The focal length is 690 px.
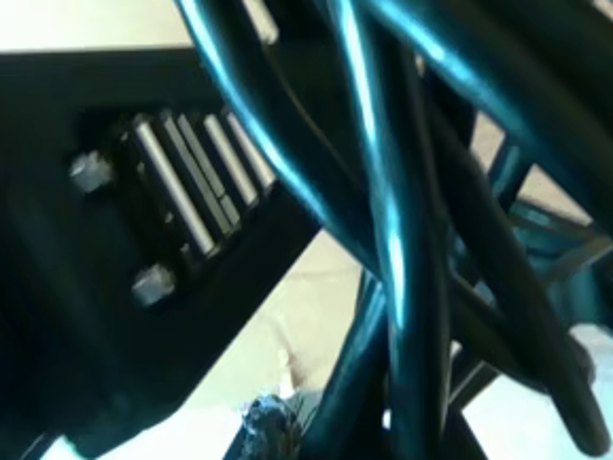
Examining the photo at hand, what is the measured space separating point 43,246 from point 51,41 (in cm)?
84.0

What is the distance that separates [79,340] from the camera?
0.357ft

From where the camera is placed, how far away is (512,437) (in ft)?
1.622

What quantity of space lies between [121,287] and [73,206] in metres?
0.014

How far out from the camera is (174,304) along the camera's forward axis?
0.378ft

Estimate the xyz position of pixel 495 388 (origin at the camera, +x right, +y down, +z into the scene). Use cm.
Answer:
(14.2, 11.9, 51.1)

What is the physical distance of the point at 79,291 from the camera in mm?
108

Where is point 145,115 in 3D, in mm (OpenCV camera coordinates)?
(-26, -19, 117)

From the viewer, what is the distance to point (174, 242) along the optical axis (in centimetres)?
11.8

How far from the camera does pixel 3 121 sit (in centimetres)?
10.7

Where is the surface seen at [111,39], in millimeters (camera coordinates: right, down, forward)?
(-241, -240, 878)

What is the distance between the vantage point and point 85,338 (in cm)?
10.9

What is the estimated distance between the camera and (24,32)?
0.860m

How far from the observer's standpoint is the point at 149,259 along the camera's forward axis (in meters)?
0.115

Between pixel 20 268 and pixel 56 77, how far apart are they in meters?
0.030

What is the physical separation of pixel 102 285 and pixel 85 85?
1.23 inches
